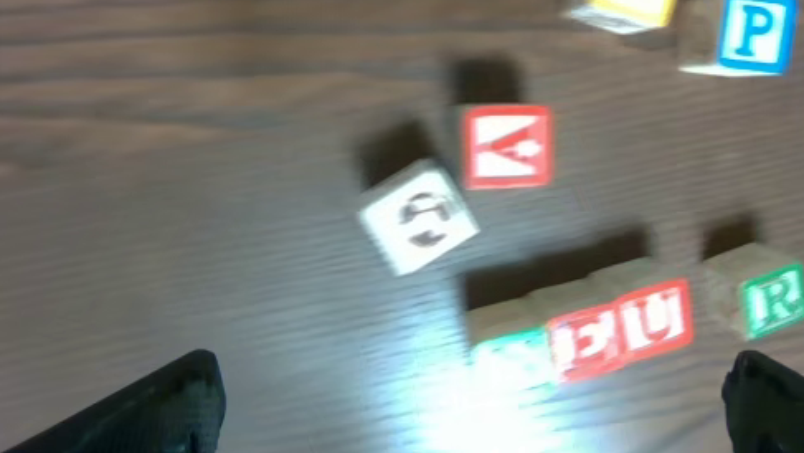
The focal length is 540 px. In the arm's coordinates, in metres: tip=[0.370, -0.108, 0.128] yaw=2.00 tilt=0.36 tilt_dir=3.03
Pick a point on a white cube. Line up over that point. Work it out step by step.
White cube: pixel (416, 217)
Spot straight below the gripper: (412, 241)
Error right in the picture ≈ 0.002 m
Error up in the picture ≈ 0.009 m
Picture right, in the arm's axes = (cos(yaw), sin(yaw)) = (cos(2.00), sin(2.00)) = (-0.416, 0.909)
Picture up, in the arm's axes = (-sin(yaw), cos(yaw)) = (-0.909, -0.416)
Move = error right × picture right + error up × picture up = 0.002 × (-0.416, 0.909) + 0.009 × (-0.909, -0.416) = (-0.009, -0.002) m
Target = tip + move = (0.370, -0.108) + (-0.009, -0.002) = (0.361, -0.110) m
Length of the move = √((-0.009)² + (-0.002)²) = 0.009 m
Lined up before the move (within 0.02 m)? 0.009 < 0.02, so yes
